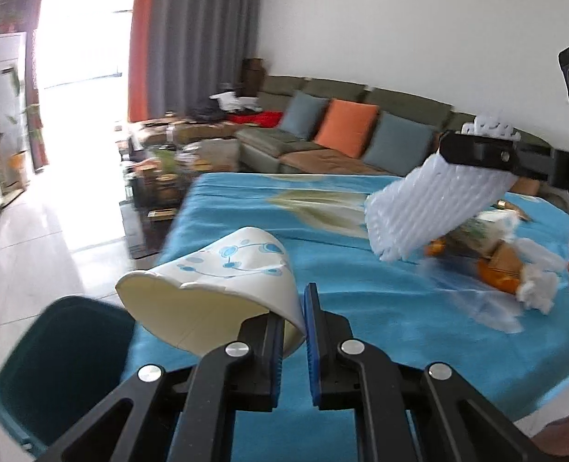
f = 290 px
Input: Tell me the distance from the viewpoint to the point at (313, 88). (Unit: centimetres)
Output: I'd estimate 231.9 centimetres.
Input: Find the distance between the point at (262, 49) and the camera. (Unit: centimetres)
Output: Somewhere near 315.7 centimetres.
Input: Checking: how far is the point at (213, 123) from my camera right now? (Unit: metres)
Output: I'd estimate 2.421 metres.
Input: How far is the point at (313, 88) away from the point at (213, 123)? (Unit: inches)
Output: That's roughly 37.8 inches.
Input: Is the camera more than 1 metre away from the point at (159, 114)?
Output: yes
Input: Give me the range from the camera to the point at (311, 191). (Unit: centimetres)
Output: I'd say 41.5 centimetres.
